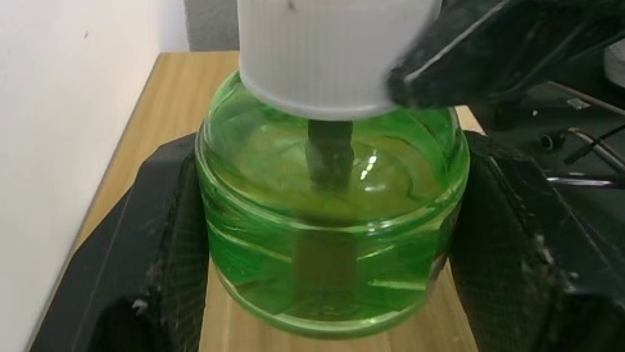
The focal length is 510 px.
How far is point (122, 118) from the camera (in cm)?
45.1
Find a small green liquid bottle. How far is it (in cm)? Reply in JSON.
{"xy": [330, 215], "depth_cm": 6.6}
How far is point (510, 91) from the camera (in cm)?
7.3
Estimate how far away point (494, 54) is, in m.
0.066
